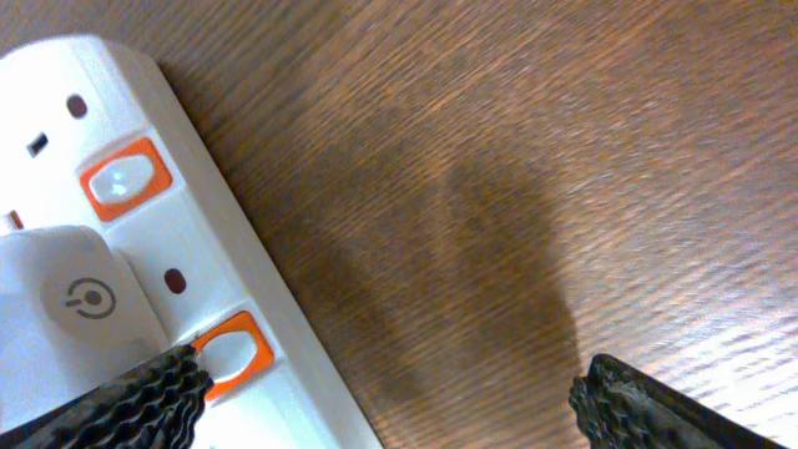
Q1. Does the white plug block seen at (75, 299) lie left or right of the jaws?
A1. Easy: left.

Q2. Give me the in-plane correction for aiming the gripper at the strip seen at (269, 270).
A2. 36 mm left and 10 mm up in the end effector's frame.

Q3. How far should the end effector advance along its axis to be level with the strip seen at (269, 270)?
A3. 29 mm ahead.

Q4. Give the up/down error between the gripper's forward axis and the white plug block seen at (75, 299), measured in the wrist camera view.
A4. Looks like 23 mm up.

Q5. How should I move, left or right, to get my gripper in line with the orange-red switch seen at (231, 349)?
A5. Should be left.

Q6. Tell me whether the jaws would still fall short of the orange-red switch seen at (231, 349) once pushed 19 mm along their axis. Write 1 for yes and 0 for no.
A6. 0

